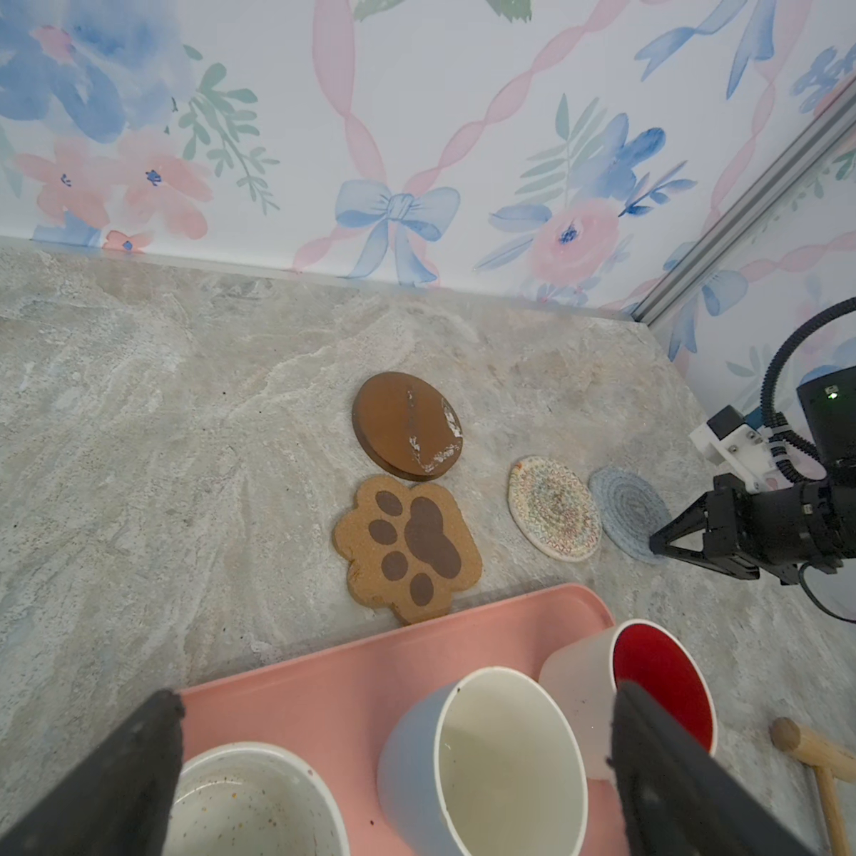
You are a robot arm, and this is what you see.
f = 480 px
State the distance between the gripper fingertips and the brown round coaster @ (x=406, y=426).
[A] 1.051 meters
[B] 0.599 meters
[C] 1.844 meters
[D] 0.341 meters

[D] 0.341 meters

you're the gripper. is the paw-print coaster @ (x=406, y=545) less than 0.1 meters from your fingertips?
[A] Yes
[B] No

[B] No

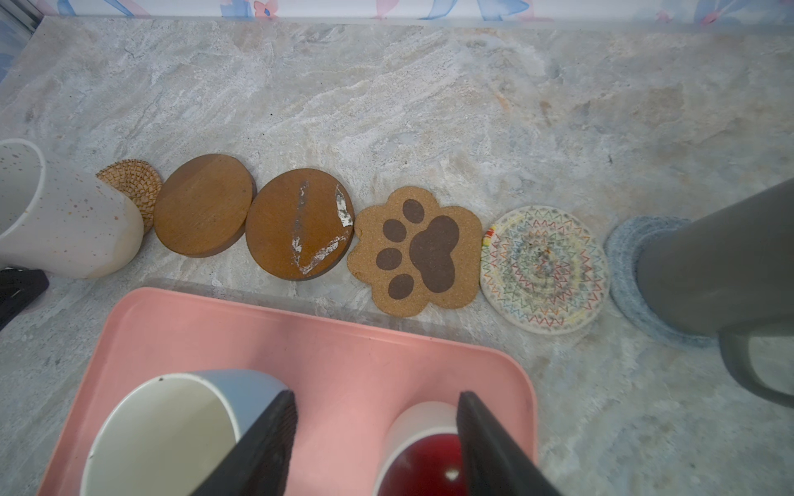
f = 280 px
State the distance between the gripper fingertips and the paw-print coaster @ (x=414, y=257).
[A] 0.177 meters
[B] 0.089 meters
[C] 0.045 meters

[A] 0.177 meters

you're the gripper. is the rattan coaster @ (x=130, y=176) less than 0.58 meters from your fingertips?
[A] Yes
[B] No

[A] Yes

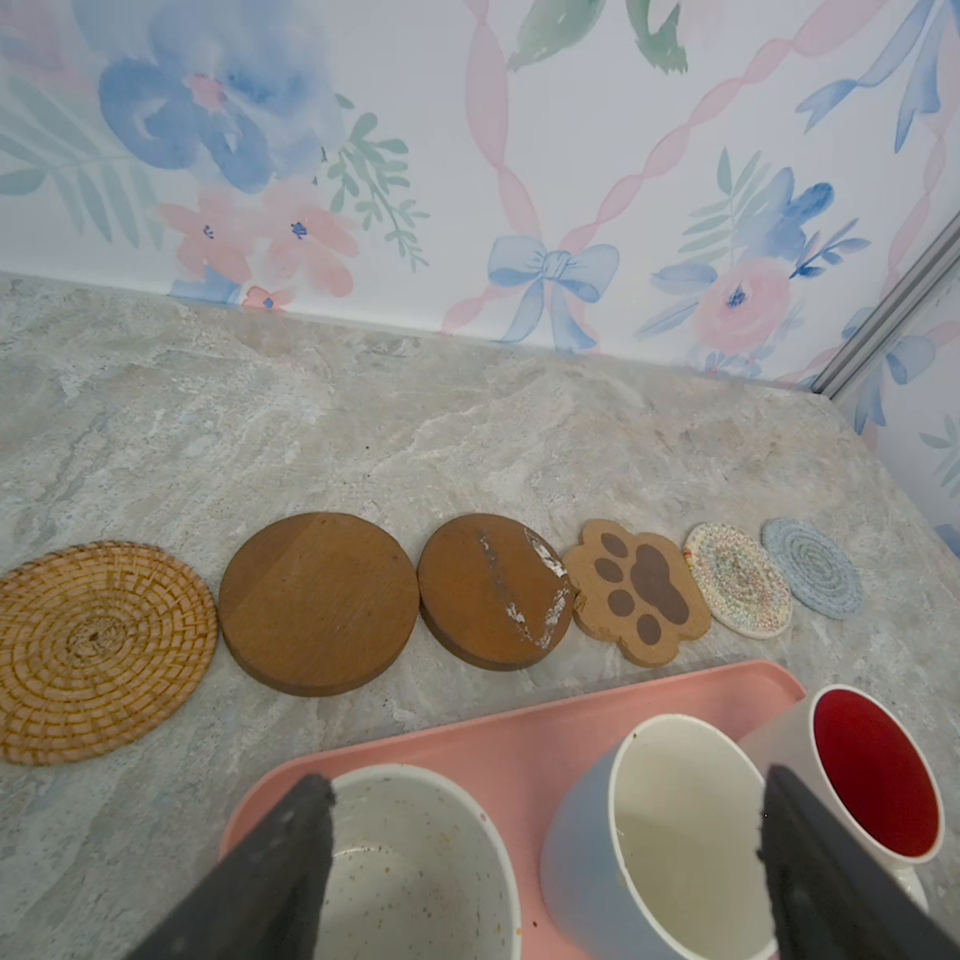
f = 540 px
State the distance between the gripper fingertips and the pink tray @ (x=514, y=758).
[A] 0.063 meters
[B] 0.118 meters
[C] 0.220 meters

[C] 0.220 meters

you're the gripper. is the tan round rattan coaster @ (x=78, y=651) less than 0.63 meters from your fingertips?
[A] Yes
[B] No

[A] Yes

